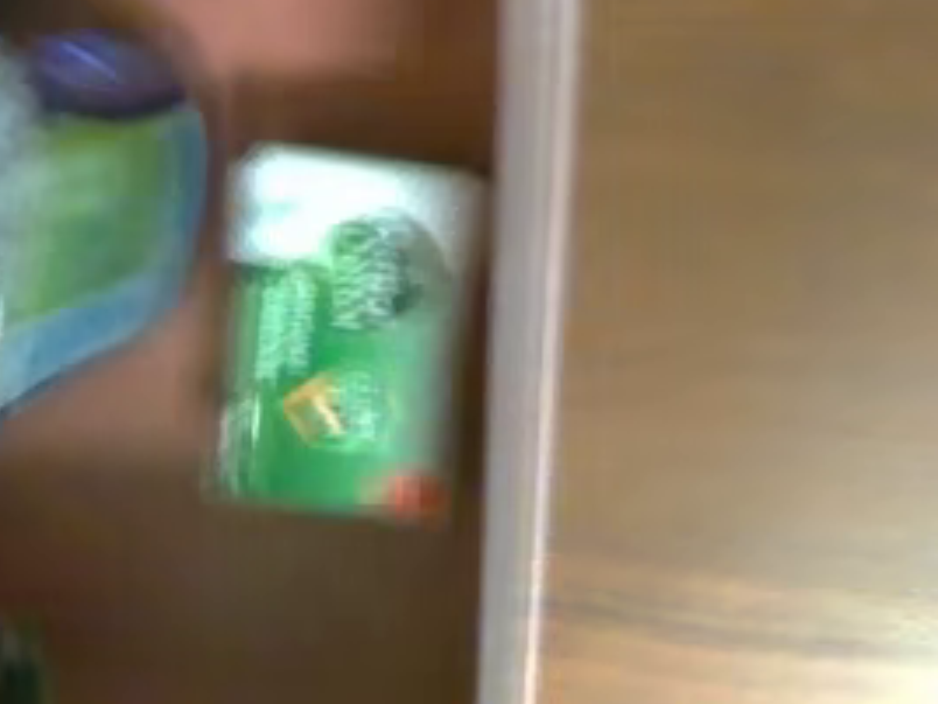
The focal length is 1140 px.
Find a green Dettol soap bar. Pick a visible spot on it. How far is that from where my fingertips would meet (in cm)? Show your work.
Where the fingertips would meet: pixel (494, 679), depth ≈ 9.5 cm
Green Dettol soap bar: pixel (348, 225), depth ≈ 26.4 cm
Ahead = object depth - fingertip depth = 26.4 - 9.5 = 16.9 cm
Right of the fingertips ≈ -3.4 cm
Down from the fingertips ≈ -4.3 cm
Total distance = sqrt(ahead^2 + right^2 + down^2) = sqrt(16.9^2 + (-3.4)^2 + (-4.3)^2) = 17.8 cm
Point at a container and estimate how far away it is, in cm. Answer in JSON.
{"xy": [292, 653], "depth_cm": 30.9}
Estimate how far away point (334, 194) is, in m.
0.264
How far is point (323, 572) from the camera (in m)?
0.306
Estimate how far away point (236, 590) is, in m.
0.309
